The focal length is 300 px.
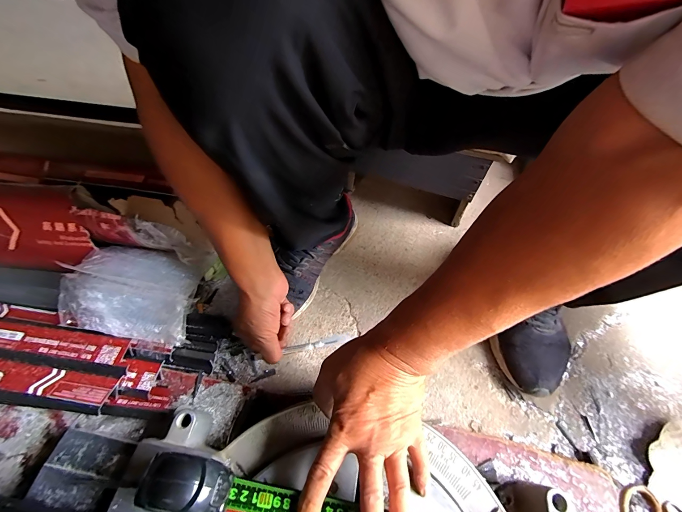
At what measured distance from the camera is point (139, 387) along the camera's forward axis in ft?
1.293

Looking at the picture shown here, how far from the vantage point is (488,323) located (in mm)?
235

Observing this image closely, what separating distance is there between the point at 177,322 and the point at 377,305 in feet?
1.028

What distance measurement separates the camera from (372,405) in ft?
0.913

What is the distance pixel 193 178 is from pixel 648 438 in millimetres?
684

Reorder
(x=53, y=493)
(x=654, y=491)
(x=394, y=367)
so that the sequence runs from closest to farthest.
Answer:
(x=394, y=367) < (x=53, y=493) < (x=654, y=491)

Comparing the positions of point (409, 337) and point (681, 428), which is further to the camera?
point (681, 428)

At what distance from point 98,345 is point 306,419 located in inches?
11.94

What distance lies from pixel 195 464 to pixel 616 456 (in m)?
0.544

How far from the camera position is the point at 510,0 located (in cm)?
18.3

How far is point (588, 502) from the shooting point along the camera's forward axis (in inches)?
14.62

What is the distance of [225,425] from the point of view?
1.298ft

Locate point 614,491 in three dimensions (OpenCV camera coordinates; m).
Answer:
(0.337, 0.290, 0.375)

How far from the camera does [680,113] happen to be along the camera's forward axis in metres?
0.143

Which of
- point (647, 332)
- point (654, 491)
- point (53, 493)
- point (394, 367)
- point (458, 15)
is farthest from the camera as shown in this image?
point (647, 332)

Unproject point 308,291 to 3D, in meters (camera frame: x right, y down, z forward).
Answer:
(-0.056, 0.061, 0.521)

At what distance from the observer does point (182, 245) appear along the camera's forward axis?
0.439m

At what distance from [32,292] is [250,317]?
0.347m

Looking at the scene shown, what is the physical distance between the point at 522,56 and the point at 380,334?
26.3 centimetres

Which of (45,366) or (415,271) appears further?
(415,271)

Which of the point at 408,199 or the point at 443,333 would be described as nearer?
the point at 443,333

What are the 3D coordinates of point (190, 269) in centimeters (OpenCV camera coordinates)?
(-22.3, 2.0, 45.0)

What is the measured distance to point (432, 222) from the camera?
2.140 ft
